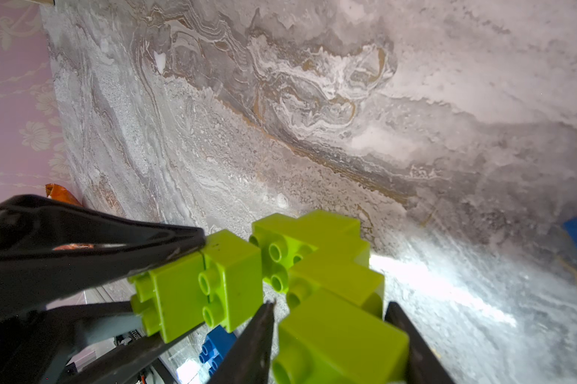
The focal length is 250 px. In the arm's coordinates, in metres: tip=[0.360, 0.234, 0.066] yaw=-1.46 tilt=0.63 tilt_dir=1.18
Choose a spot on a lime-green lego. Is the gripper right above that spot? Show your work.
Lime-green lego: at (343, 353)
Spot straight below the gripper: (380, 256)
Offset right in the picture ~ 0.018 m (as if seen from straight overhead; perspective puts the point's pixel left of the landing spot)
Offset up in the picture ~ 0.012 m (as if seen from straight overhead; perspective puts the point's pixel below the landing spot)
Picture right, in the arm's axes = (cos(yaw), sin(yaw)) = (cos(-1.46), sin(-1.46)) = (0.111, -0.994)
Picture up, in the arm's axes = (-sin(yaw), cos(yaw)) = (0.994, 0.111)
Move = offset right * picture right + offset up * picture up = 0.018 * (0.111, -0.994) + 0.012 * (0.994, 0.111) = (0.014, -0.017) m
New position = tip + move = (0.360, 0.234) + (0.014, -0.017) = (0.374, 0.217) m
Distance to move = sqrt(0.014**2 + (-0.017)**2) = 0.022 m
Lined up (within 0.02 m)? 0.022 >= 0.02, so no
